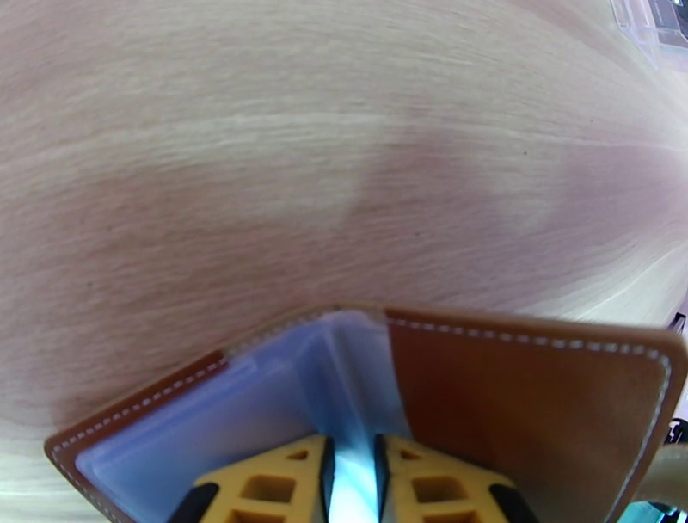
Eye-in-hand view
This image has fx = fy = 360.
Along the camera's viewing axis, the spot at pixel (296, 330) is 82 mm out.
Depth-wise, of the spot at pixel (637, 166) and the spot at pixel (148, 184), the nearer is the spot at pixel (148, 184).
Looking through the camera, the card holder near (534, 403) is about 54 mm away.
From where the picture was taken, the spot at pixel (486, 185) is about 99 mm away.
